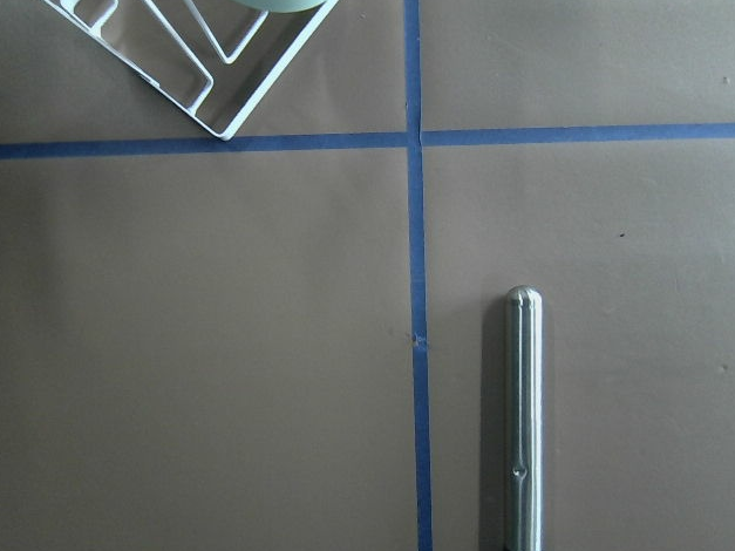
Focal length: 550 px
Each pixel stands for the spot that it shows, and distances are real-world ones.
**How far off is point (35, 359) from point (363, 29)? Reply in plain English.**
Just about 30.5 cm.

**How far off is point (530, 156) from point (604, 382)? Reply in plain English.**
Just about 16.0 cm.

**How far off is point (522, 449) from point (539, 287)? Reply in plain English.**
Just about 10.7 cm.

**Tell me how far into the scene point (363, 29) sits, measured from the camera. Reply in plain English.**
Maybe 35.1 cm.

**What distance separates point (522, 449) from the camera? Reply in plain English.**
Somewhere near 35.9 cm.

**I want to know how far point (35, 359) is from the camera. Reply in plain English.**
The camera is 36.0 cm from point (35, 359).

